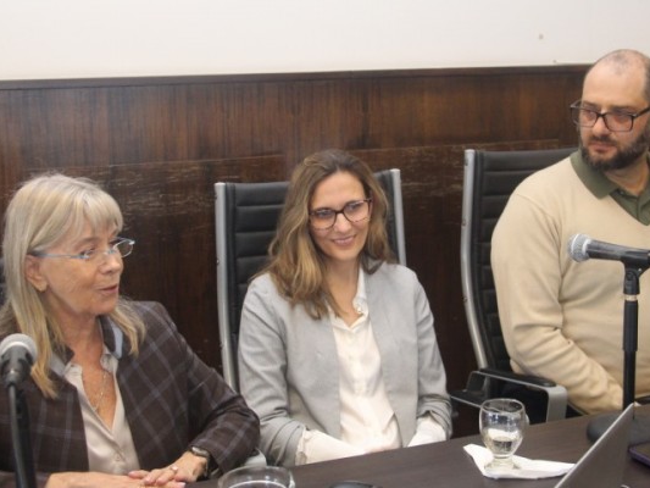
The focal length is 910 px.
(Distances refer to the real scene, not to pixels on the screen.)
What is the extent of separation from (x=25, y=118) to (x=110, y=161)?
0.27 meters

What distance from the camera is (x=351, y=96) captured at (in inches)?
117

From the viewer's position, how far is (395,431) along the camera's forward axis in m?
2.15

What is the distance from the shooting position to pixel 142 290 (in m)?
2.85

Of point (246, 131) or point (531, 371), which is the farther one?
point (246, 131)

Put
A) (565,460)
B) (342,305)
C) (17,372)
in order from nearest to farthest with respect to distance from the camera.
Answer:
(17,372) < (565,460) < (342,305)

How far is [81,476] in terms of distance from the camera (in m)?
1.60

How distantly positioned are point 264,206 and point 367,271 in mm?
365

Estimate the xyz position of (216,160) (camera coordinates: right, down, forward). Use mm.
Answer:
(-340, -262, 2845)

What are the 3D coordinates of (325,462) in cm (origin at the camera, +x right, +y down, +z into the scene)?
(0, 38, 157)

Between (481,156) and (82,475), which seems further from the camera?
(481,156)

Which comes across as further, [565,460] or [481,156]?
[481,156]

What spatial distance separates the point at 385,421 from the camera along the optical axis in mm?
2147

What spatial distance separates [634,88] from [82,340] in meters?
1.50

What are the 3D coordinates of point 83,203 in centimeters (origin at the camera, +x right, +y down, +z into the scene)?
(-46, -8, 172)

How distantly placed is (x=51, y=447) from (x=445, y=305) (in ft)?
6.01

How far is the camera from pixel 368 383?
2.15 meters

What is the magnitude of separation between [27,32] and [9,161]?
14.7 inches

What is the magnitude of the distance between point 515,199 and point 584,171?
0.20 m

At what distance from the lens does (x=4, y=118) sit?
260cm

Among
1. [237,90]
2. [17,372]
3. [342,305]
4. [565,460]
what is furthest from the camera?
[237,90]

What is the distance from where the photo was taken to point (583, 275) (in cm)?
230

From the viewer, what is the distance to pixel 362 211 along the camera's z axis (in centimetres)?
219
